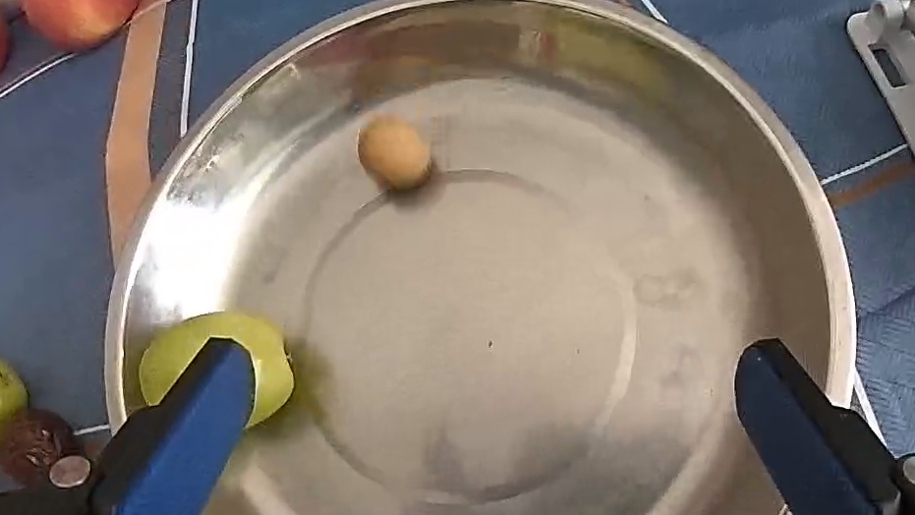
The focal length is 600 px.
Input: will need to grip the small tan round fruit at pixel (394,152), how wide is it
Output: 2.9cm
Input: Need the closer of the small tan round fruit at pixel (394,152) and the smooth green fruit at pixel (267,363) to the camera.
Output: The smooth green fruit
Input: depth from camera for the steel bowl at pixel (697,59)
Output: 18.0cm
